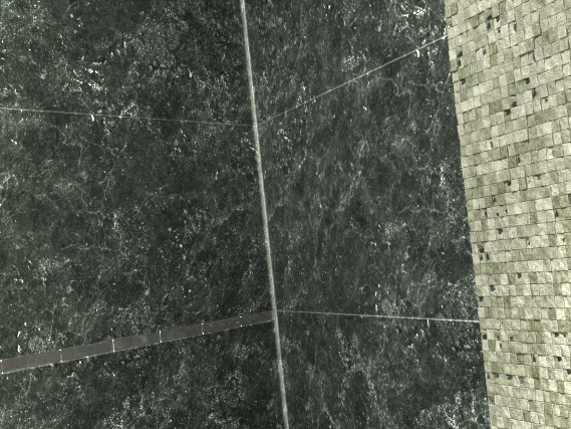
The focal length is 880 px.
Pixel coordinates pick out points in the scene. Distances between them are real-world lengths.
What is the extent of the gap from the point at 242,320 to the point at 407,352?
0.71 metres

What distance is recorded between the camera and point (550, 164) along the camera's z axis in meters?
1.42

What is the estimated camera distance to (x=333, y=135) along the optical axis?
215 cm

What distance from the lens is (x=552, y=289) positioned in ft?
4.70

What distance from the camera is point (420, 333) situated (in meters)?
1.84

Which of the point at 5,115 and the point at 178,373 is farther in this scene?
the point at 178,373

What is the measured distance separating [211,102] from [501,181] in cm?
114

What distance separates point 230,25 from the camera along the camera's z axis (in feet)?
8.48

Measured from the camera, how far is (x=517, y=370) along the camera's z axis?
1.54 meters

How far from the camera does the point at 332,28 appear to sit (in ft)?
6.93

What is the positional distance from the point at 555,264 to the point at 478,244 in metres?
0.22

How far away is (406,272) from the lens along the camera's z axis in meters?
1.88

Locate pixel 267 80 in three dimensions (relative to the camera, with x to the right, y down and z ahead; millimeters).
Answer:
(-48, -378, 2512)

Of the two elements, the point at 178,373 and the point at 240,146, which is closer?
the point at 178,373

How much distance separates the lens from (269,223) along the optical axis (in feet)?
8.48

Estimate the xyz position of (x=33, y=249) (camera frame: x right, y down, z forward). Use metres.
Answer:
(-0.56, 0.08, 2.01)

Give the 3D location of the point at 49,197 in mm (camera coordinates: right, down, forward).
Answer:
(-538, -38, 2059)

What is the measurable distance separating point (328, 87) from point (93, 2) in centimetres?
62

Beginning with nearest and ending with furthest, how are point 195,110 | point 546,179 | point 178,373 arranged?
point 546,179
point 178,373
point 195,110

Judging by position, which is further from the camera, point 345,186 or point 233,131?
point 233,131

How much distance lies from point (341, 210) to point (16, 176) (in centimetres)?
75

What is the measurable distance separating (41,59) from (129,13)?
0.32 meters

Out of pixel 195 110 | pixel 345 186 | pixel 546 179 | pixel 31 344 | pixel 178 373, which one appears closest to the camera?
pixel 546 179
